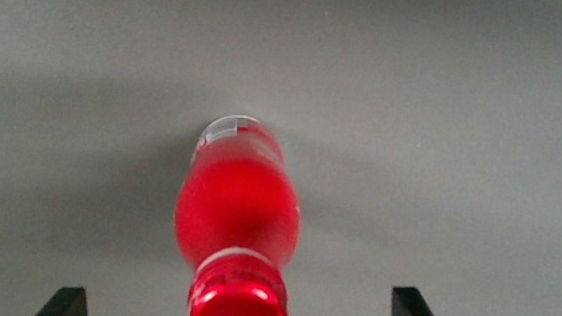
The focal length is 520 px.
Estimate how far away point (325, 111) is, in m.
0.312
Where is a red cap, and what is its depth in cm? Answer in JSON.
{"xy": [237, 293], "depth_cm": 13.2}
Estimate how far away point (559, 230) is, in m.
0.338
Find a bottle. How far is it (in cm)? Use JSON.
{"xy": [237, 216], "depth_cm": 17.0}
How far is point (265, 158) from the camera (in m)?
0.214
